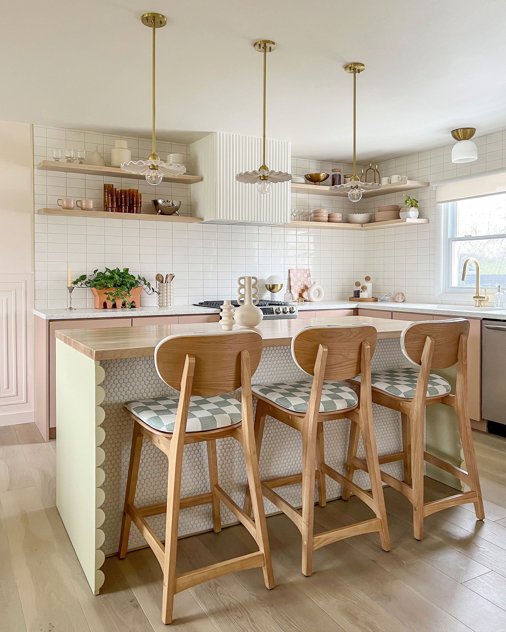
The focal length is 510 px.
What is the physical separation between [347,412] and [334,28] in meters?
1.89

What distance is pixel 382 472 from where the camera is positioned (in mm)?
2418

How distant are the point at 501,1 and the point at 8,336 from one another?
3843mm

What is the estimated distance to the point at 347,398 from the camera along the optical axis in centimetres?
212

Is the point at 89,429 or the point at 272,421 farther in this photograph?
the point at 272,421

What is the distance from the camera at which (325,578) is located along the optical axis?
1925 millimetres

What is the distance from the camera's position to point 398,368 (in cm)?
286

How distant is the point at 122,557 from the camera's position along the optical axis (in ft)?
6.73

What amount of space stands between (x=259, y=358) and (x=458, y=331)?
103 cm

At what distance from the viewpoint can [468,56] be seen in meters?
2.83

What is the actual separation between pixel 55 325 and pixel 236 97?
2026mm

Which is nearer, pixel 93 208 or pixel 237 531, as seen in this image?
pixel 237 531

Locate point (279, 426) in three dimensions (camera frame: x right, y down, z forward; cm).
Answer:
(13, 54, 245)

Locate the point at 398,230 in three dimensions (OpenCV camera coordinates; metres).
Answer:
(1.52, -0.90, 5.31)

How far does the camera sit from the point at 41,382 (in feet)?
12.5

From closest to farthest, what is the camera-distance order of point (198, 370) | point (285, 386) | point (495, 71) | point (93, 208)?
point (198, 370) < point (285, 386) < point (495, 71) < point (93, 208)

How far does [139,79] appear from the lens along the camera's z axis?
3.15 metres

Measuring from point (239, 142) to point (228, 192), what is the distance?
45cm

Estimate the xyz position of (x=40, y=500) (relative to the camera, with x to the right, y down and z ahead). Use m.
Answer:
(-1.10, 0.96, 2.63)

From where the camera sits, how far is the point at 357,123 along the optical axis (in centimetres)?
401

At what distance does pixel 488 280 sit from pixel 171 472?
3.69 meters

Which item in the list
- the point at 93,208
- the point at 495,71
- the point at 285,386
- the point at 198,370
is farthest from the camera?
the point at 93,208
